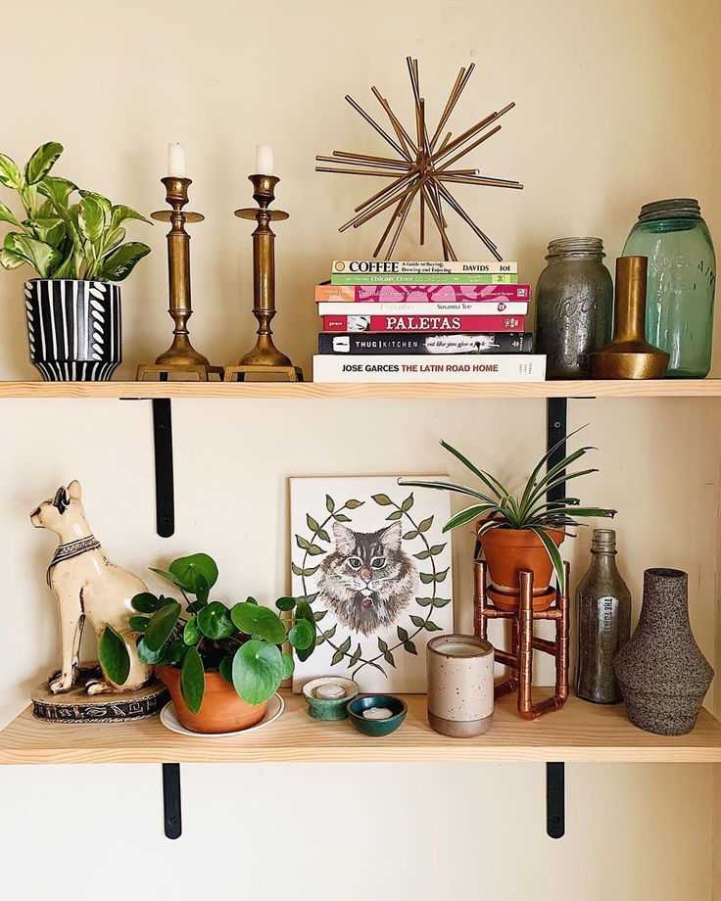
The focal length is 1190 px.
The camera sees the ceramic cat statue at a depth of 1.39 meters.
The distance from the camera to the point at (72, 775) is 1.50 meters.
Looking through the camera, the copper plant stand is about 1.36 meters away.
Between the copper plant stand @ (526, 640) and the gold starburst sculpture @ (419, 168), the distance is 0.56 meters.
